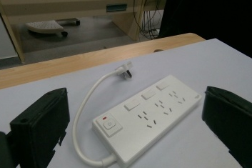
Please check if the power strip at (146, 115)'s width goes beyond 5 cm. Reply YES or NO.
YES
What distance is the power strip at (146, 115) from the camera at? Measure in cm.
26.9 cm
